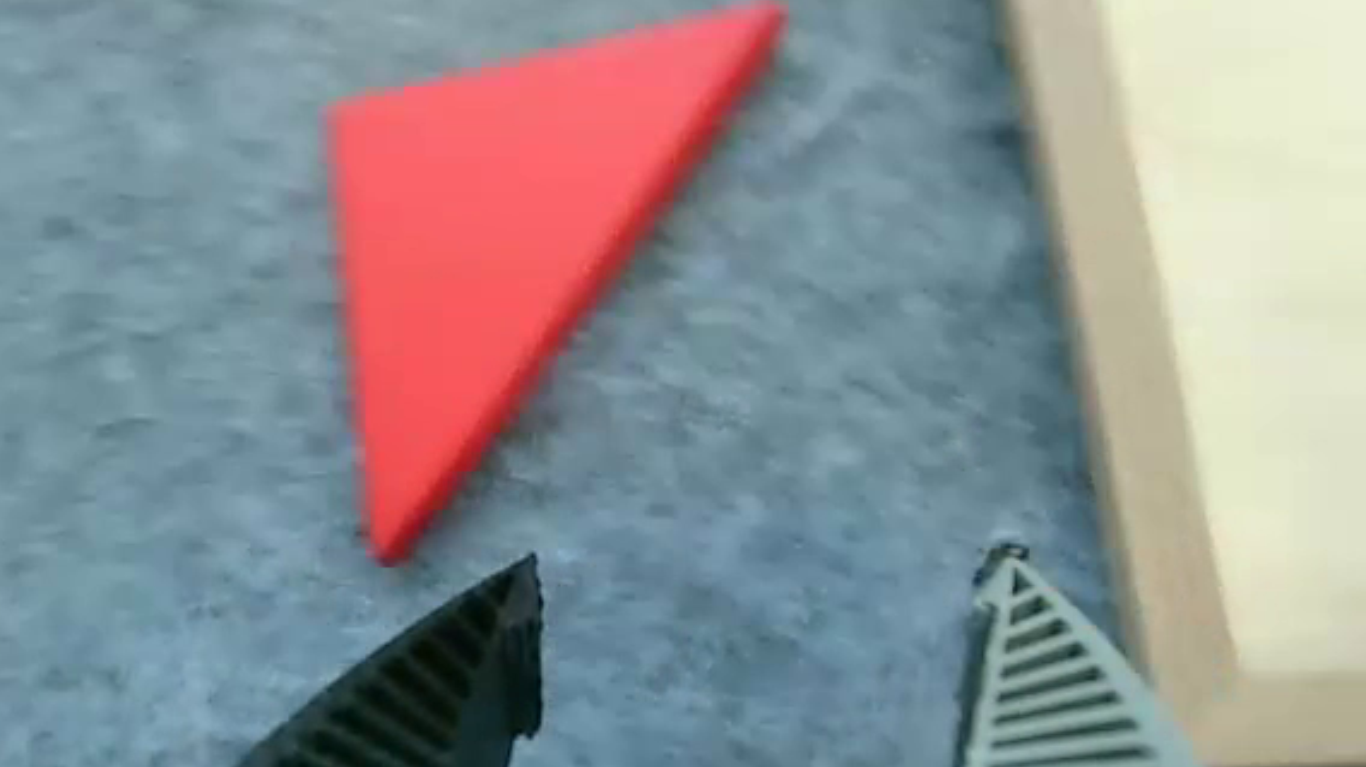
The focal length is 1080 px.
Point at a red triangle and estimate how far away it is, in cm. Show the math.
Location: (496, 191)
Edges: (338, 105), (595, 295)
Size in pixels = sqrt((595 - 338)**2 + (295 - 105)**2) = 320 px
Physical size ~ 4.8 cm
Distance = focal length * physical size / size in pixels = 1080 * 4.8 / 320 = 16.2 cm
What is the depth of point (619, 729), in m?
0.144
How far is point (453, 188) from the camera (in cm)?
15.1
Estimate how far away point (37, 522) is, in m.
0.167
